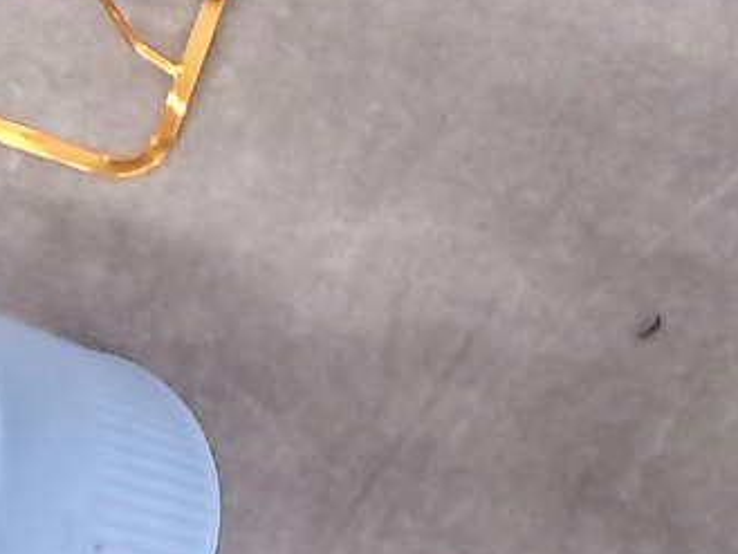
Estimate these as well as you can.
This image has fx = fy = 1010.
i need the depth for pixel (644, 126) 268 mm
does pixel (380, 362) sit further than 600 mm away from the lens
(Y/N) N
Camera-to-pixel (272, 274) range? 259 mm
